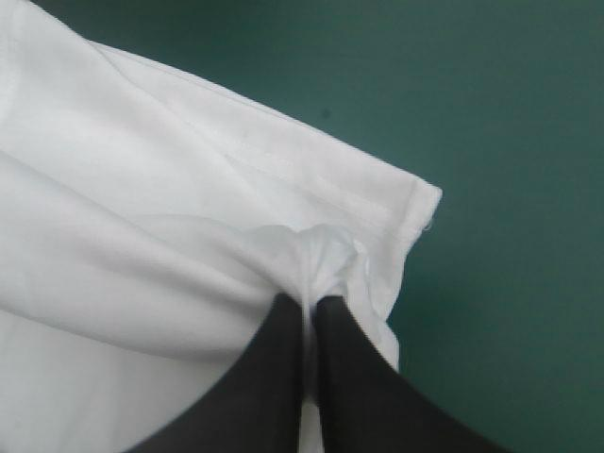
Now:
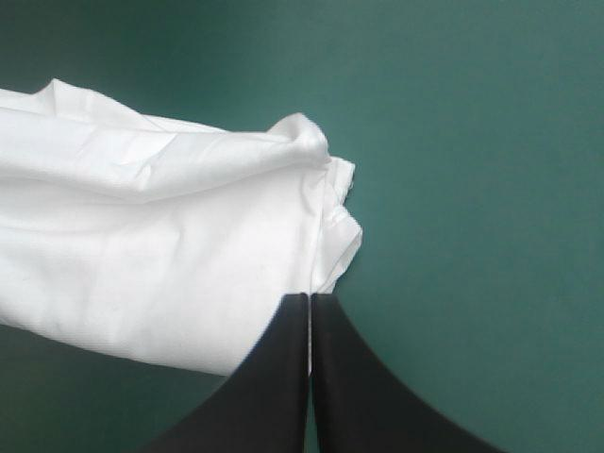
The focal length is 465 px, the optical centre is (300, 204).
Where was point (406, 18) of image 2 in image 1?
out of view
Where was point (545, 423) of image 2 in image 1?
out of view
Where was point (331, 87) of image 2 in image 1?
[417, 24]
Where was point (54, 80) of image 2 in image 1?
out of view
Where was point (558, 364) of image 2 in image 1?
out of view
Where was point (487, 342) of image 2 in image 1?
out of view
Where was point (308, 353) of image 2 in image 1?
on the gripper
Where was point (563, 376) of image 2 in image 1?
out of view
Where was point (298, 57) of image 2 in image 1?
out of view
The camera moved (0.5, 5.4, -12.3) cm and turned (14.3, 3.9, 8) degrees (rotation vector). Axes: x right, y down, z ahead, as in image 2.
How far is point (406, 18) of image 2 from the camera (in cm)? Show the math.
Match in image 1: out of view, so can't triangulate
Estimated depth ≈ 34.0 cm
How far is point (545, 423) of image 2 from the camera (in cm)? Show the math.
Match in image 1: out of view, so can't triangulate
Estimated depth ≈ 25.7 cm
